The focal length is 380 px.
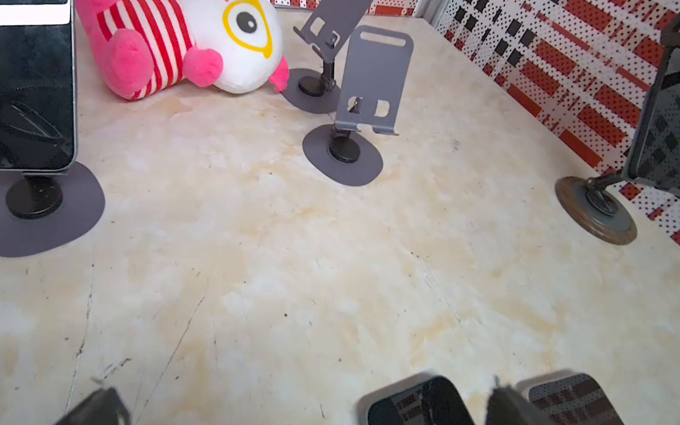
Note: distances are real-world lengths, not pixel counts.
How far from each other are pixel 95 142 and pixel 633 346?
0.49m

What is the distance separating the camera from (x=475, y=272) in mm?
357

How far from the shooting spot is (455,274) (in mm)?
348

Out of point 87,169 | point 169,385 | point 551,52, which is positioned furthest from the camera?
point 551,52

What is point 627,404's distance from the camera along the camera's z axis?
1.067 feet

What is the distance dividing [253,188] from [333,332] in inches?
5.22

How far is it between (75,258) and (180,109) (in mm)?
171

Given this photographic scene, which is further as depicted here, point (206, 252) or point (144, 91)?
point (144, 91)

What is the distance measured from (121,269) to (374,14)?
2.128ft

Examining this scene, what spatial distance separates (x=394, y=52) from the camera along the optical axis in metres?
0.33

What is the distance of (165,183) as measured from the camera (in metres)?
0.30

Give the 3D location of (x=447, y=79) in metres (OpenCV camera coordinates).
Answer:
(0.158, -0.186, 0.588)

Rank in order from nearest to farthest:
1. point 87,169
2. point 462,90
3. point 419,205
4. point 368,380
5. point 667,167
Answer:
point 368,380 < point 87,169 < point 419,205 < point 667,167 < point 462,90

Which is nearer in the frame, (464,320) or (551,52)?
(464,320)

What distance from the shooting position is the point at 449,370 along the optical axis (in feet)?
0.94

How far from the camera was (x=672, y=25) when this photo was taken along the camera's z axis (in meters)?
0.39

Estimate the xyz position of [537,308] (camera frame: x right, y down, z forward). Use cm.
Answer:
(16.7, 7.6, 35.5)

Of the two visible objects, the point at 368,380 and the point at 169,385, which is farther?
the point at 368,380

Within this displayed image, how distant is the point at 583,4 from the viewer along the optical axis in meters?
0.58

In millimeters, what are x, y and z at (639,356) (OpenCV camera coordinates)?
(252, 113, 361)

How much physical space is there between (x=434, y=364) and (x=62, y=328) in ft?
0.79

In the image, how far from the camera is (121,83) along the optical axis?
0.30m

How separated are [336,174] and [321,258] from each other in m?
0.10
